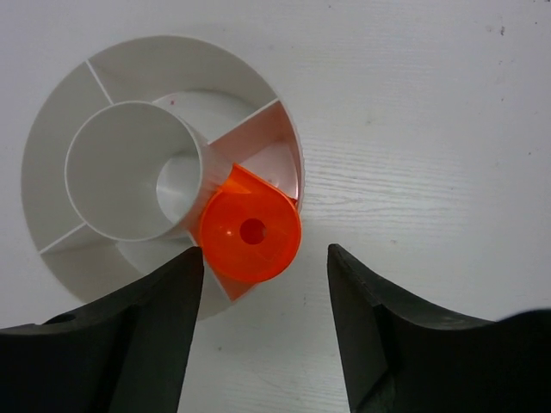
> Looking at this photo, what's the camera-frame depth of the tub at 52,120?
Its depth is about 7.2 inches.
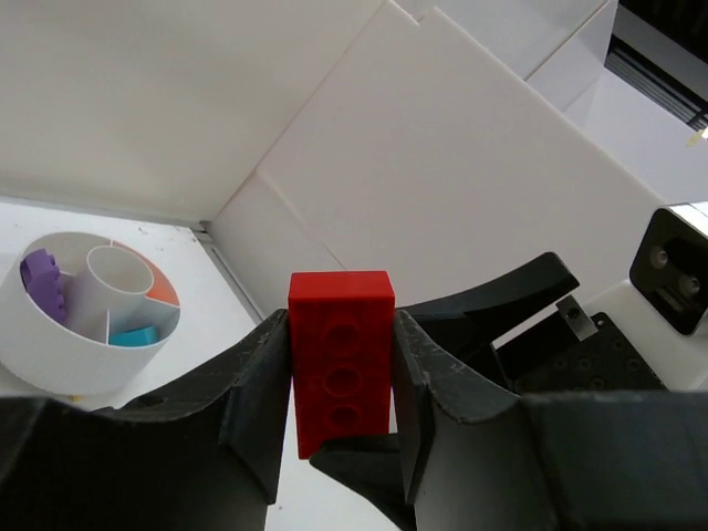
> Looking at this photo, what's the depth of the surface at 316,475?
Its depth is about 22.2 inches.
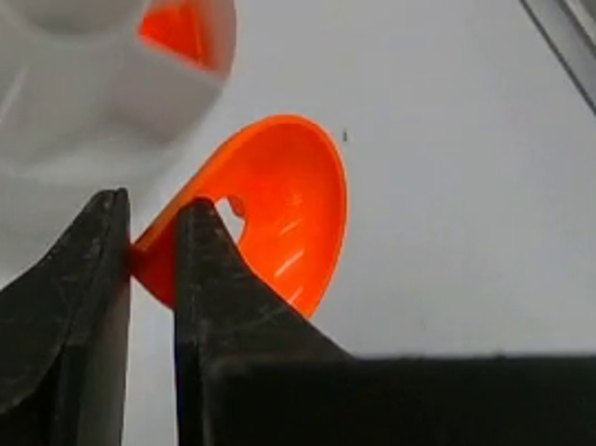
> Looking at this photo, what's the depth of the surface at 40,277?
Its depth is about 4.0 inches.
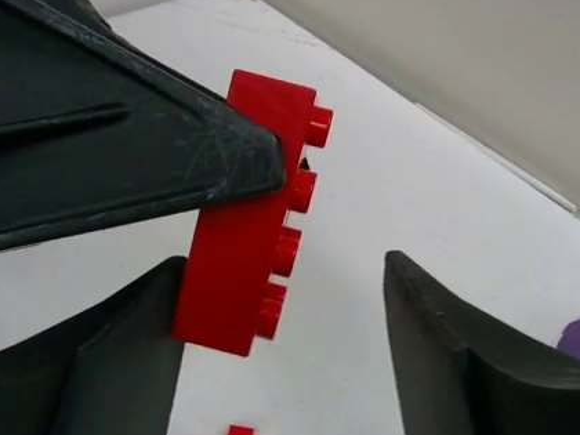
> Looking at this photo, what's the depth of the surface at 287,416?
Its depth is about 16.9 inches.
